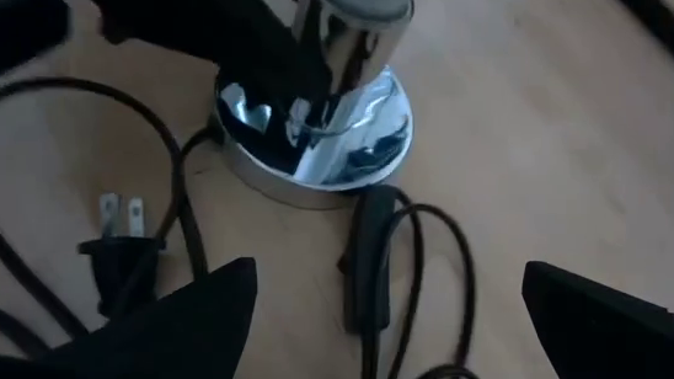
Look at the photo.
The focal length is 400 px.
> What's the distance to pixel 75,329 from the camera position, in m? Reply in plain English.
Pixel 75,329 is at a depth of 0.138 meters.
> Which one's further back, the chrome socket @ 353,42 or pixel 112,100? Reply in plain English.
Ranking the chrome socket @ 353,42 and pixel 112,100 by depth, the farther comes out as pixel 112,100.
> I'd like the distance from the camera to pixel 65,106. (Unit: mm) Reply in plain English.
The distance between the lens and pixel 65,106 is 176 millimeters.
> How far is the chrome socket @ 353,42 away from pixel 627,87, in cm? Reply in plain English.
The real-world distance between the chrome socket @ 353,42 and pixel 627,87 is approximately 27.6 centimeters.
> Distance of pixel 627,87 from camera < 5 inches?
No.
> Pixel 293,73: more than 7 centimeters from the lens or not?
Yes.
